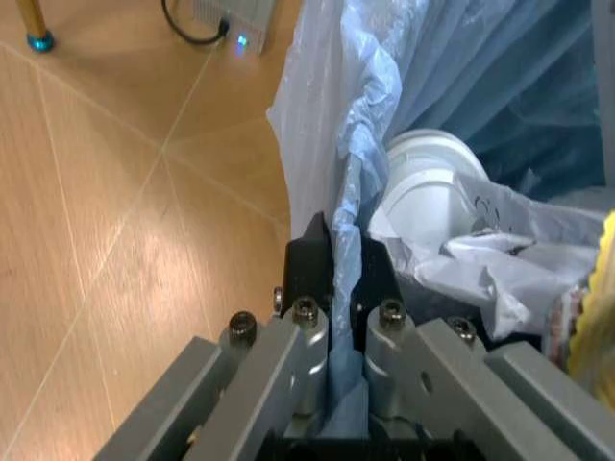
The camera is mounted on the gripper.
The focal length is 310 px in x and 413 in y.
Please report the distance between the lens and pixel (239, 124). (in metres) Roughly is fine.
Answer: 0.52 m
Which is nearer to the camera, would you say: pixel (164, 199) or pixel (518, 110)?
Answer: Pixel (518, 110)
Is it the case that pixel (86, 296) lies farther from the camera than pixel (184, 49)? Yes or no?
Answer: No
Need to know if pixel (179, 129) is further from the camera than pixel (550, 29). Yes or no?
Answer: Yes
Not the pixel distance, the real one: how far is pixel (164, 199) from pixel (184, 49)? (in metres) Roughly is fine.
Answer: 0.20 m
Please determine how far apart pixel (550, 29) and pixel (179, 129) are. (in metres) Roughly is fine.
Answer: 0.46 m
